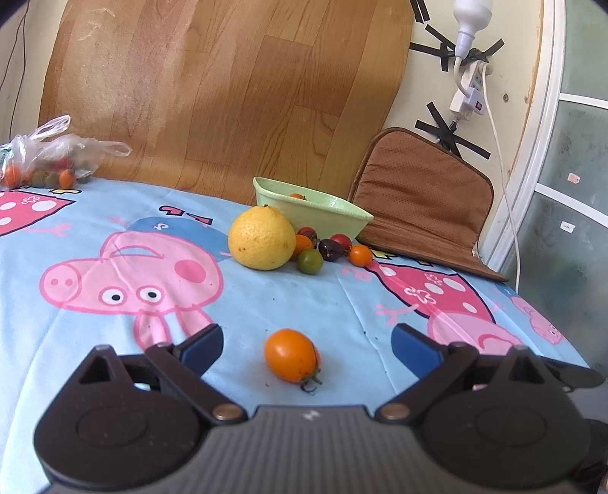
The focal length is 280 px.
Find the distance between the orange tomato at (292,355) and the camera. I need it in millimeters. About 152 mm.
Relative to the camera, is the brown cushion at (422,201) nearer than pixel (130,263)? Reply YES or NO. NO.
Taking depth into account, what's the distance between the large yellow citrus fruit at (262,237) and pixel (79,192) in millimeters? It's about 308 mm.
